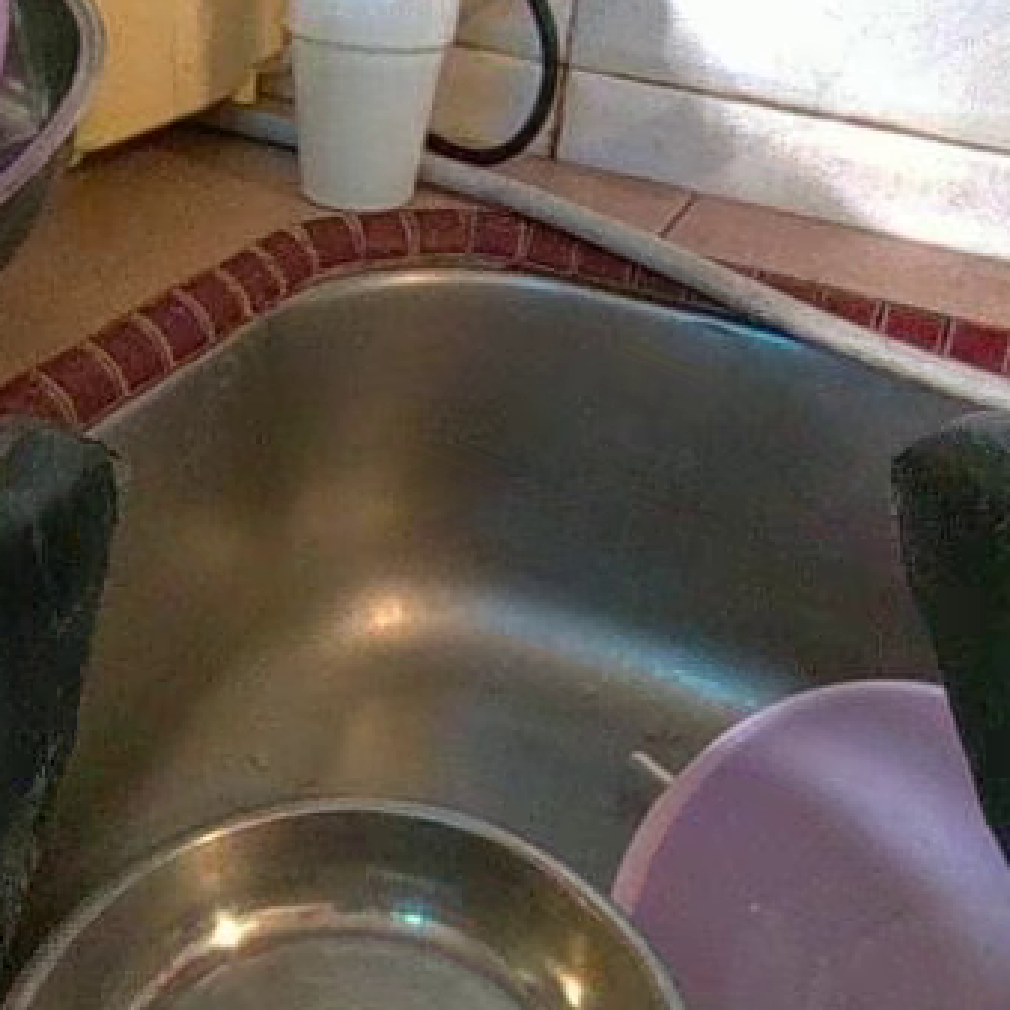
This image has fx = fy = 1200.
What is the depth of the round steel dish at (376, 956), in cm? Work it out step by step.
Actual size: about 14.6 cm
Edges: (37, 956), (650, 956)
Size in pixels = 650 - 37 = 613 px
Distance from the camera = focal length * actual size / size in pixels = 1200 * 14.6 / 613 = 28.6 cm
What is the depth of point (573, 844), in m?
0.340
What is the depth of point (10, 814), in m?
0.076
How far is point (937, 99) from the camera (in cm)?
39.6
